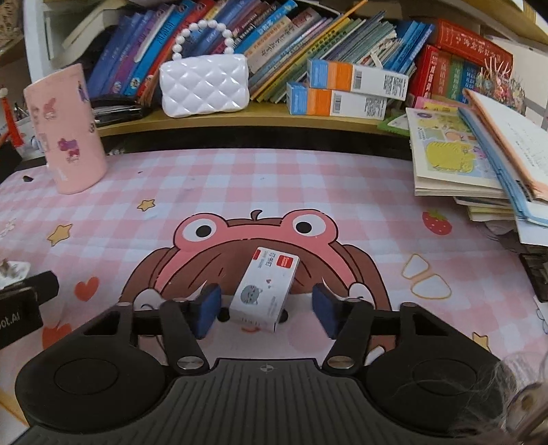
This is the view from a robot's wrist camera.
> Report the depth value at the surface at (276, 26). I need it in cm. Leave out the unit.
29.1
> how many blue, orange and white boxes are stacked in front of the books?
there are two of them.
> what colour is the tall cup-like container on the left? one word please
pink
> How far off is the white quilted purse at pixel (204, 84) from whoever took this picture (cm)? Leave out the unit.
30.4
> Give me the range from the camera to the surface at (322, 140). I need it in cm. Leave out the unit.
35.7
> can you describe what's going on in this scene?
a black gripper is reaching over a pink checked surface with cartoon pictures on it, and a small white block-like item with printed text lies between its fingers. behind it is a wooden shelf packed with colourful books, along with a small handbag and two boxes. there's a pink cup-like container on the left and a stack of papers and booklets on the right.
